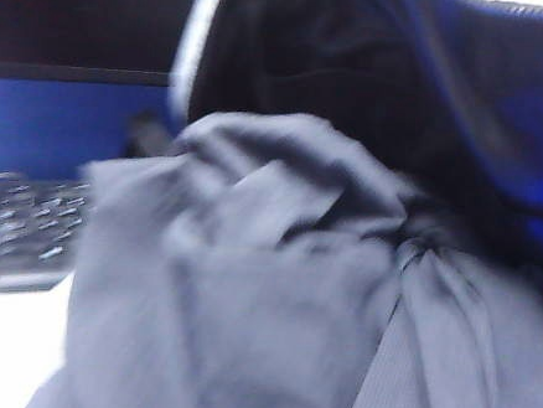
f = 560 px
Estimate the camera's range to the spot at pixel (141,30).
The estimated depth of the spot at pixel (141,30) from the camera is 19.2 in.

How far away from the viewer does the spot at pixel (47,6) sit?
Judging by eye, the spot at pixel (47,6) is 17.9 in from the camera.

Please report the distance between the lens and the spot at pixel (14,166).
The range from the camera to the spot at pixel (14,166) is 23.2 in.

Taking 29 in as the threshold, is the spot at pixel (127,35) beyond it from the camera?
No

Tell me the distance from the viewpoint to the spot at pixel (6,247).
The distance between the lens and the spot at pixel (6,247) is 17.3 in.

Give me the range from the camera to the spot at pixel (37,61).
In this image, the depth of the spot at pixel (37,61) is roughly 18.4 in.

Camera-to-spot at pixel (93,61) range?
The camera's distance to the spot at pixel (93,61) comes out to 19.1 in.

